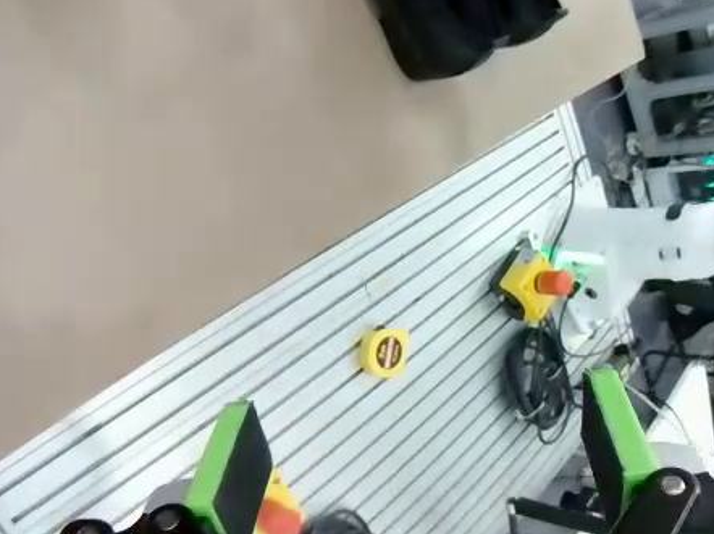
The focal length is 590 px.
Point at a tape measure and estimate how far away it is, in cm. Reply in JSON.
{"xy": [385, 346], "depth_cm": 68.9}
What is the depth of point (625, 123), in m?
2.780
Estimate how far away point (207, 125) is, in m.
0.417
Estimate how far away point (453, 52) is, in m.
0.504
